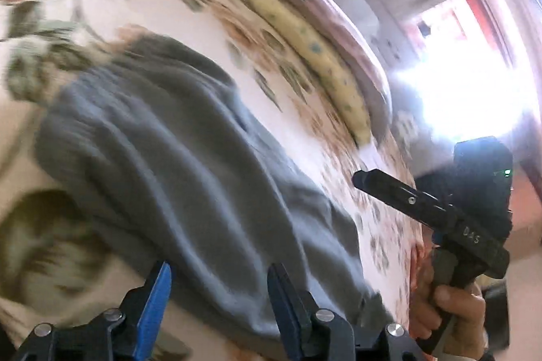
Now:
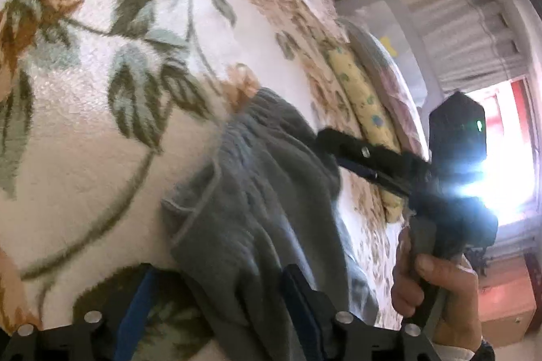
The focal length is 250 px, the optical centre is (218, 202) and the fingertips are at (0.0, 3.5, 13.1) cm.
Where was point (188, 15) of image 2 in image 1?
[76, 3]
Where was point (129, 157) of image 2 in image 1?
[19, 113]
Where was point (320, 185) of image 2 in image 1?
[205, 92]
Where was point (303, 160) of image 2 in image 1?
[183, 75]
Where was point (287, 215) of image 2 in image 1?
[161, 119]
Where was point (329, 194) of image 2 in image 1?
[217, 98]
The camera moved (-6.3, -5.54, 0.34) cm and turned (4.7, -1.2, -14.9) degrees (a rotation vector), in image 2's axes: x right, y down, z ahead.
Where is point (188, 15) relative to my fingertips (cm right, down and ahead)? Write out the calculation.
Same point in image 1: (76, 3)
Lens distortion: too large to triangulate
Depth ≈ 18.3 cm
Right of the camera ≈ -2.8 cm
Down from the camera ≈ -17.5 cm
Offset = (right, down, depth) − fingertips = (-2.8, -17.5, 18.3) − (0.0, 3.5, 13.1) = (-2.8, -21.0, 5.2) cm
Between the fingers? no
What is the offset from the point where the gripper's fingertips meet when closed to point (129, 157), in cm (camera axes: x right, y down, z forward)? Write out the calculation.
Same point in image 1: (19, 113)
Lens distortion: too large to triangulate
Depth ≈ 12.3 cm
Right of the camera ≈ -4.7 cm
Down from the camera ≈ -2.4 cm
Offset = (right, down, depth) − fingertips = (-4.7, -2.4, 12.3) − (0.0, 3.5, 13.1) = (-4.7, -5.9, -0.8) cm
Between the fingers? no
